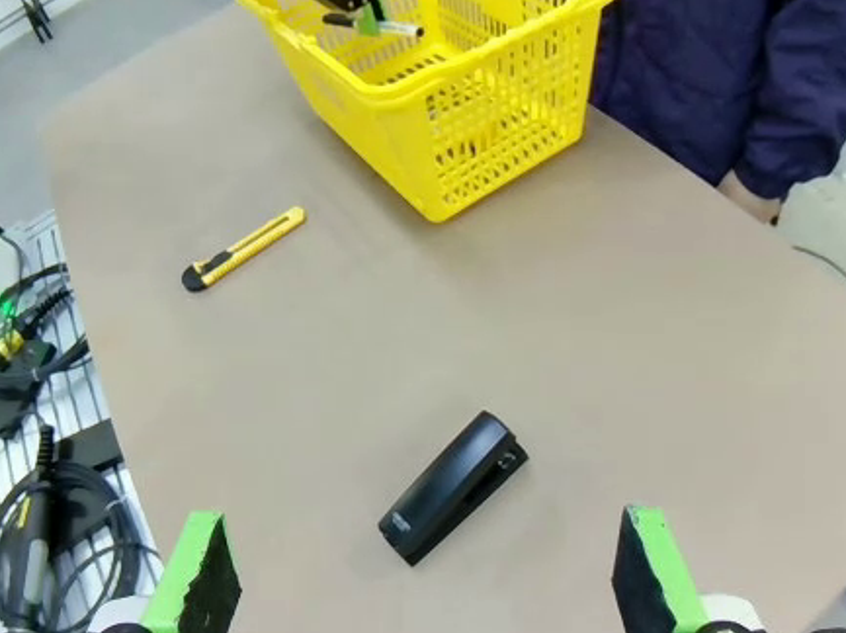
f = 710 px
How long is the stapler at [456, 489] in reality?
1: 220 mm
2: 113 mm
2: 113 mm
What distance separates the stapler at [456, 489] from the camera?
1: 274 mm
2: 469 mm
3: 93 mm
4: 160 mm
2: 469 mm
